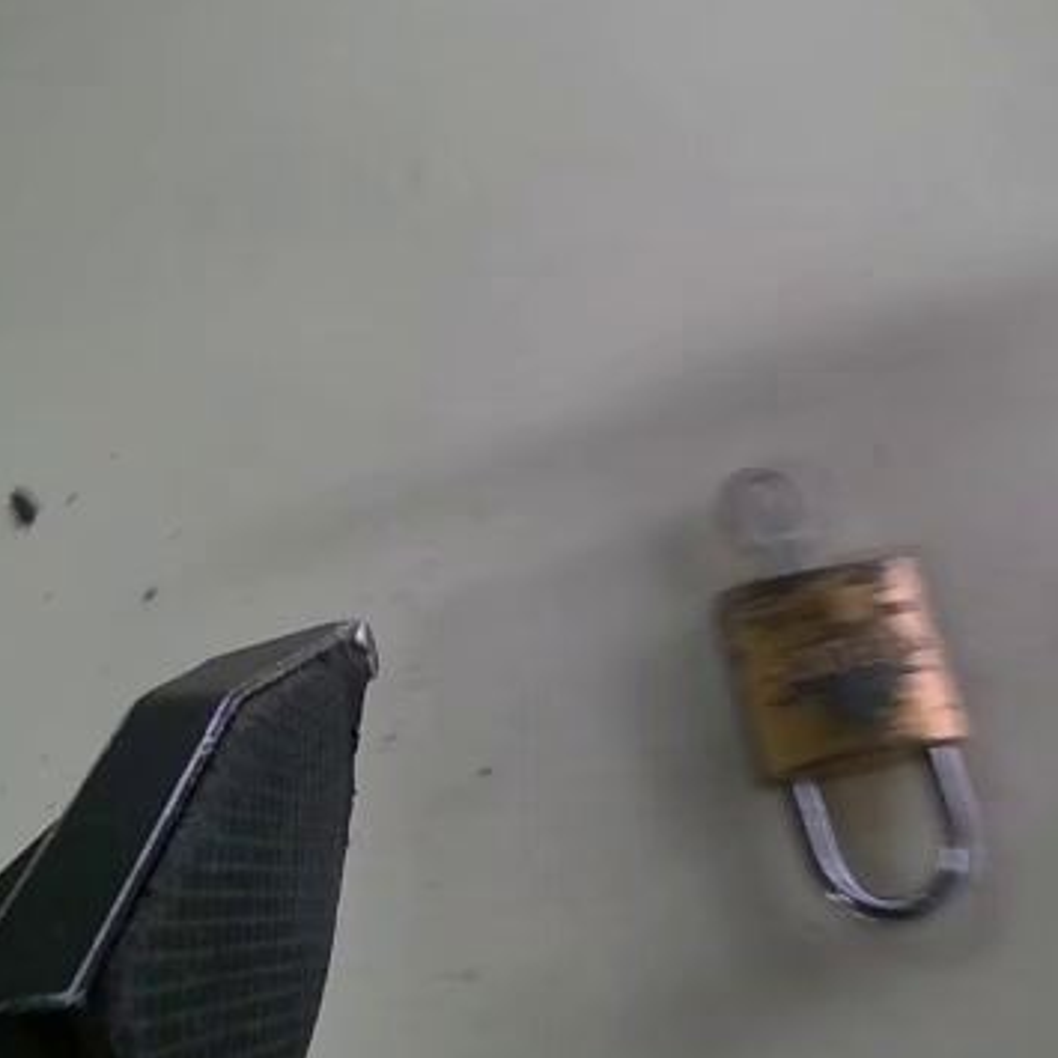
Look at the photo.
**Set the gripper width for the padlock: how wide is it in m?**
Around 0.02 m across.

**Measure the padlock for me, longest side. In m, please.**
I make the padlock about 0.05 m.

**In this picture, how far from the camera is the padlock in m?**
Depth: 0.12 m.

